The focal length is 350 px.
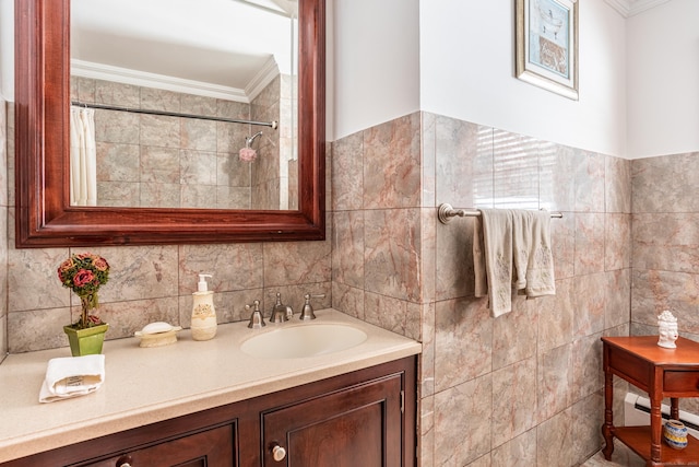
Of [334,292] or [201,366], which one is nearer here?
[201,366]

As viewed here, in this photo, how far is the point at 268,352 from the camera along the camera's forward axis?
4.46 feet

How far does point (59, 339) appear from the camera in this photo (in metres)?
1.16

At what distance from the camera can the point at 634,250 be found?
6.86ft

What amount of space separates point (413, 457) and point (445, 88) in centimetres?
129

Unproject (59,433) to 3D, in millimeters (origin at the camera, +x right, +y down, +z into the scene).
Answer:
(-568, 391, 685)

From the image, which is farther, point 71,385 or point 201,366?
point 201,366

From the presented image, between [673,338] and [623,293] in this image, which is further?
[623,293]

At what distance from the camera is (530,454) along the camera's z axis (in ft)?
5.05

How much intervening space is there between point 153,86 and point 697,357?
255cm

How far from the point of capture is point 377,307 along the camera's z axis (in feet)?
4.53

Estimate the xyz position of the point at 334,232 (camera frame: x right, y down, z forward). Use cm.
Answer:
(-7, -1, 164)

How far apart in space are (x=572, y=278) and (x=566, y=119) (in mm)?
785

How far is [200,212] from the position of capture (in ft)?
4.49

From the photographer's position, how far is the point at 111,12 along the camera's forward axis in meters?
1.25

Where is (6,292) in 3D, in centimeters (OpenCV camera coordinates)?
(-106, 18, 108)

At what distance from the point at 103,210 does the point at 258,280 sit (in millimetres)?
612

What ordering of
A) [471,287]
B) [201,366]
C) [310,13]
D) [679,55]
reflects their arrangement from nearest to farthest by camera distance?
[201,366] → [471,287] → [310,13] → [679,55]

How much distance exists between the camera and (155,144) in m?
1.32

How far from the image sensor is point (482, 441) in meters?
1.35

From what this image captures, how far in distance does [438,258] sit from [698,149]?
5.60ft

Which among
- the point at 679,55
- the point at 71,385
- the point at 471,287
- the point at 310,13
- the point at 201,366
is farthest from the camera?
the point at 679,55

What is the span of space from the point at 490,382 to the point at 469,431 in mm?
202
